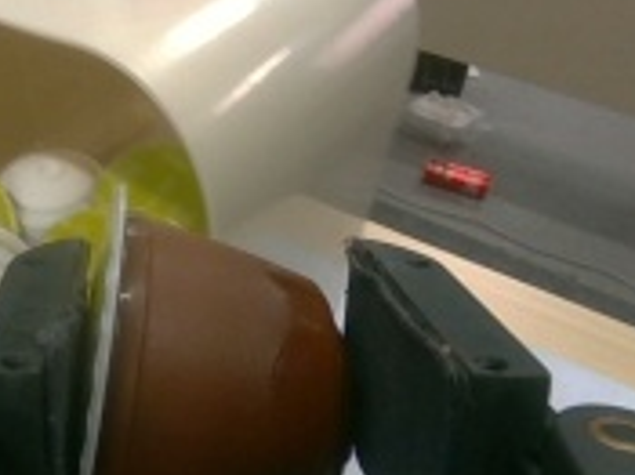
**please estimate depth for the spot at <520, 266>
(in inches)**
68.8 in

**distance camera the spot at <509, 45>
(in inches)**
64.4 in

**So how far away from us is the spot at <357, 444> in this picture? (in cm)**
9.8 cm

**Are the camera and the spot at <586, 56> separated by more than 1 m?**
yes

